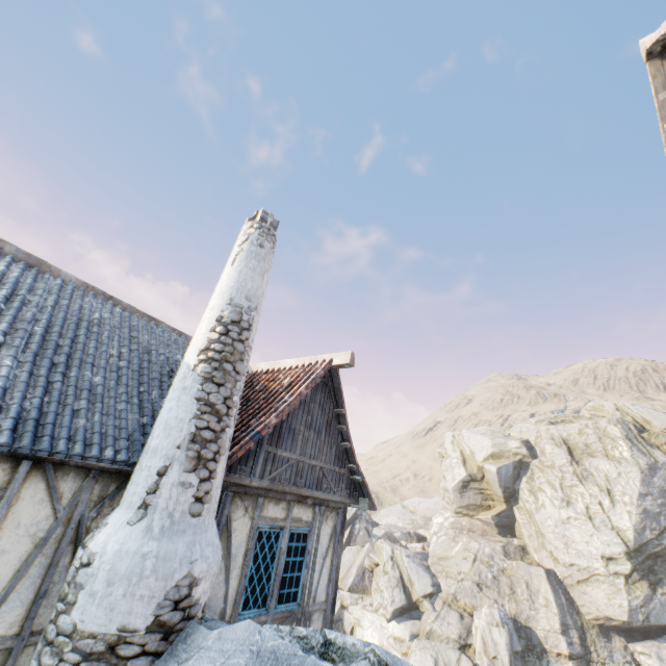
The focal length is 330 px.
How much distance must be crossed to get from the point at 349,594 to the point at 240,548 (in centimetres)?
2636

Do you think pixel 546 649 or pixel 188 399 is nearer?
pixel 188 399

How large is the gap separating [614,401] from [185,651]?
8851 centimetres

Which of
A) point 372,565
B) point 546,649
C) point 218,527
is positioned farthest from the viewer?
point 372,565

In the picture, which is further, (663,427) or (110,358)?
(663,427)

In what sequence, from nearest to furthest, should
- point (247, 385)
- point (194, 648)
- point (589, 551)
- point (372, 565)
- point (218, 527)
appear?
point (194, 648), point (218, 527), point (247, 385), point (589, 551), point (372, 565)

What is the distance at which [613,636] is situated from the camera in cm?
2159

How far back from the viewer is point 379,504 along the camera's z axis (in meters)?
49.8

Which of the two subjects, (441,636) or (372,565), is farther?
(372,565)

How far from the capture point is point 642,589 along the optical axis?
848 inches

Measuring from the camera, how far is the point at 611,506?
80.1 feet

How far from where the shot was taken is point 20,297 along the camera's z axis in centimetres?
522

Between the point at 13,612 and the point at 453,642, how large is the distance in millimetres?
27392

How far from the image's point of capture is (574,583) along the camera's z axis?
23.8m

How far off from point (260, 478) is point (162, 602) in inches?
92.7

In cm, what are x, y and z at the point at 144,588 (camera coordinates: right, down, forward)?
(-207, 279, 364)

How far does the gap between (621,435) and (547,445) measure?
17.8 ft

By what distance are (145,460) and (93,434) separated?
0.78 metres

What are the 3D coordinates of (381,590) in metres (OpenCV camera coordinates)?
(3.65, 19.44, 25.14)

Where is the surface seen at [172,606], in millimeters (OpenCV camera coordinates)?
(-1814, 3083, 3758)

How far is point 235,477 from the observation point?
17.9 feet

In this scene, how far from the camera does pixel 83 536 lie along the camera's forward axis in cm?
440

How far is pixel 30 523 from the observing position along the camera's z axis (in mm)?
4027
